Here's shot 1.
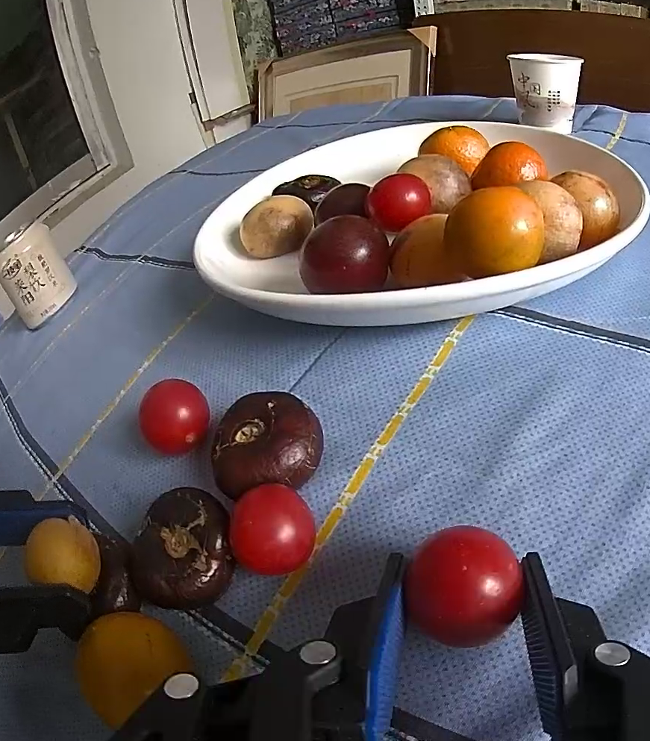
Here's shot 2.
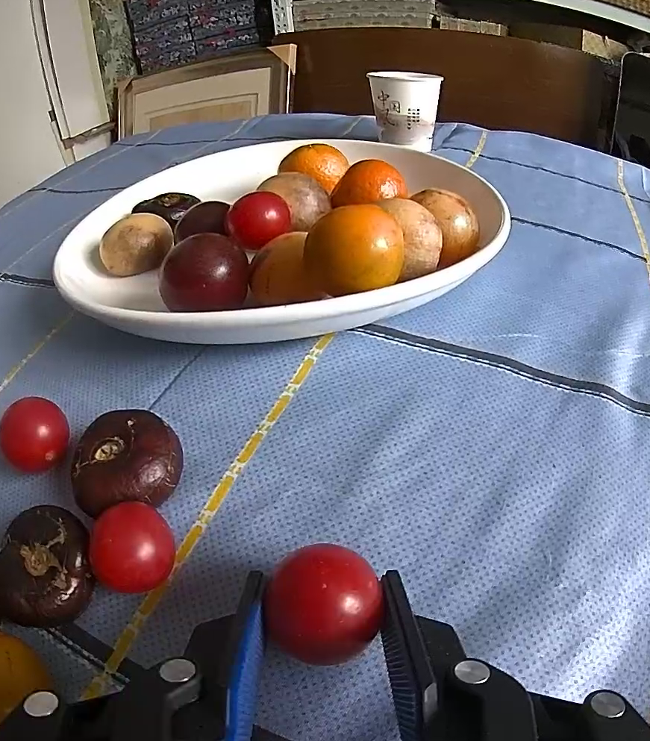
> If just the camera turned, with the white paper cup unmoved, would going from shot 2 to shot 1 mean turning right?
no
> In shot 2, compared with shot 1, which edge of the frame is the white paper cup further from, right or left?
right
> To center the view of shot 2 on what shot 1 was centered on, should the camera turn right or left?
left
